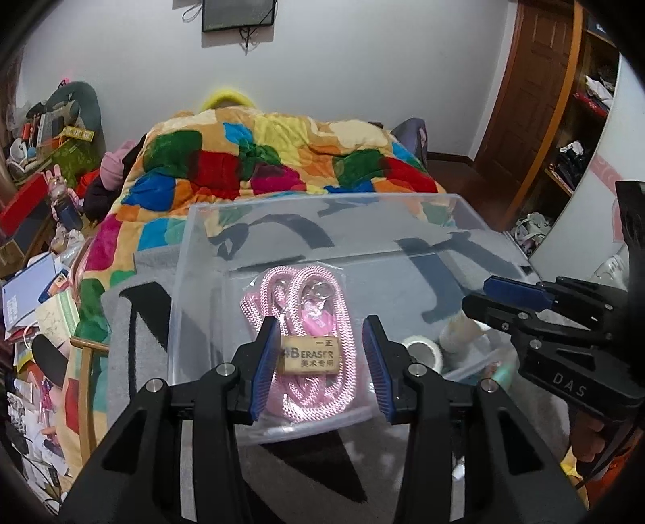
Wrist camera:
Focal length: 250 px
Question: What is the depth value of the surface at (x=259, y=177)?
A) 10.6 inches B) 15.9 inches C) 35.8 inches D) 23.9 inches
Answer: D)

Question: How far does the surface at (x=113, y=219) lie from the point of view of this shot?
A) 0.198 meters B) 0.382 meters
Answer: B)

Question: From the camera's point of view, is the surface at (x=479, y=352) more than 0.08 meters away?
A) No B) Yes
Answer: B)

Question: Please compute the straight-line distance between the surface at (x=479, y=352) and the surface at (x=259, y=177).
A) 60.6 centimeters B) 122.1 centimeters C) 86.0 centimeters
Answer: A)

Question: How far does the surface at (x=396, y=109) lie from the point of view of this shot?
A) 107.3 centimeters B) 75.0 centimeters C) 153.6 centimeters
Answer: C)

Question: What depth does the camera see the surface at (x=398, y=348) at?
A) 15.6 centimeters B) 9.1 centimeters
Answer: B)

